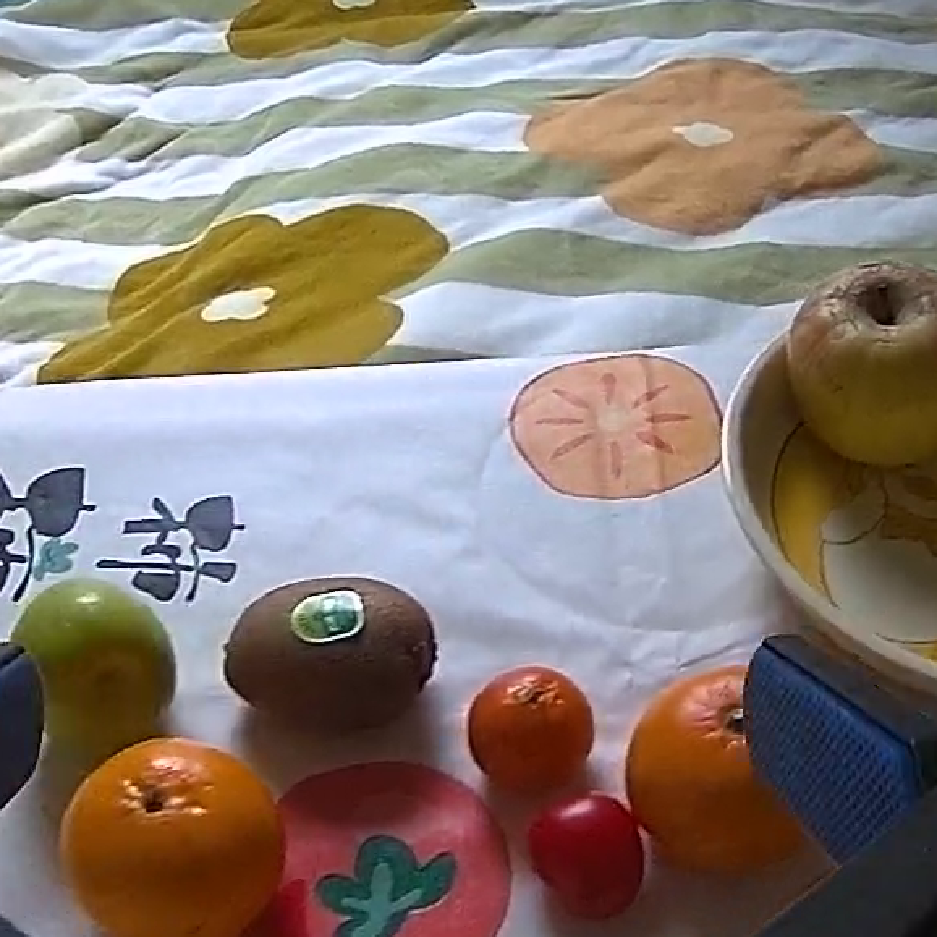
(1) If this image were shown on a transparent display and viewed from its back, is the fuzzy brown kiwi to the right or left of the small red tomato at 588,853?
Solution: right
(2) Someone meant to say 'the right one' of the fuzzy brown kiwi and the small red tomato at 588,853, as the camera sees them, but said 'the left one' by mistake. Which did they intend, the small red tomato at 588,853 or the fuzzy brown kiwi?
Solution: the small red tomato
